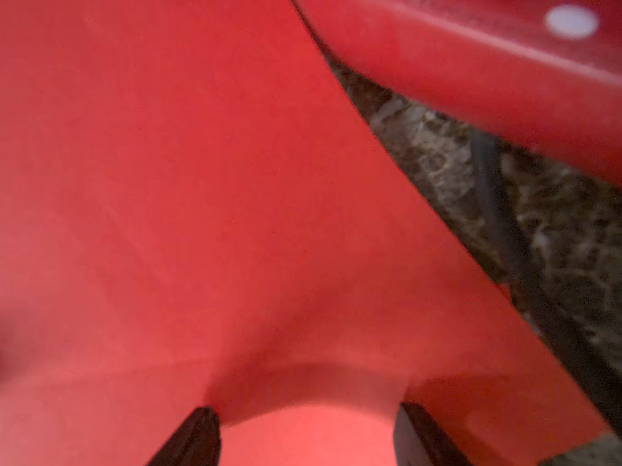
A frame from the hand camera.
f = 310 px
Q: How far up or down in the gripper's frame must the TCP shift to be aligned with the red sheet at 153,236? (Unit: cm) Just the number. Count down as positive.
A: -4.9
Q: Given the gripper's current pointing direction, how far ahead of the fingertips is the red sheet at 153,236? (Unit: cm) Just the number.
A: 2.1
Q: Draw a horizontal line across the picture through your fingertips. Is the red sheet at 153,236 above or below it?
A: Above
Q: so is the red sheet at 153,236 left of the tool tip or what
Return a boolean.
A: True
